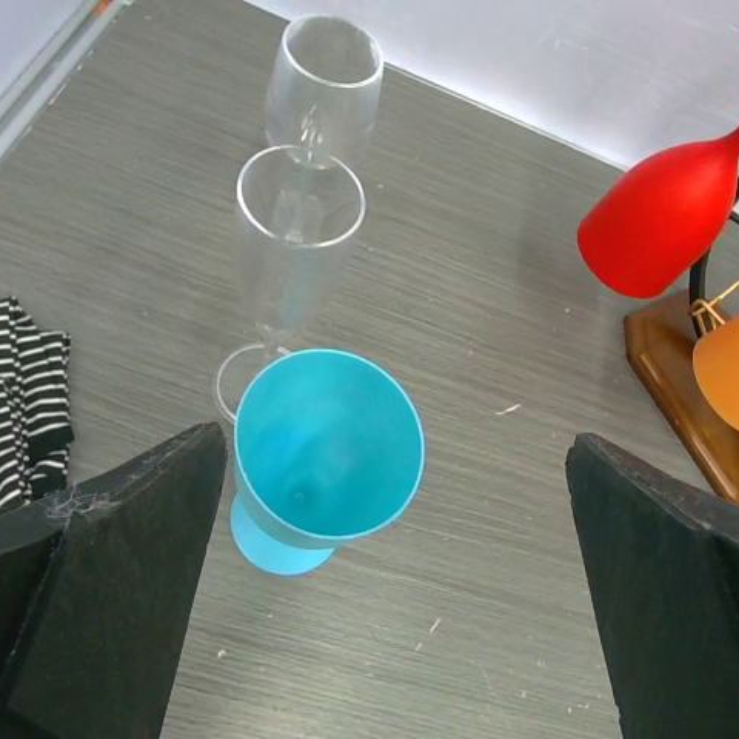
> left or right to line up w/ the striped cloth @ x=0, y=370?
Easy: left.
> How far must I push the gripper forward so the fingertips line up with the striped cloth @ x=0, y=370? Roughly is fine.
15 centimeters in the pointing direction.
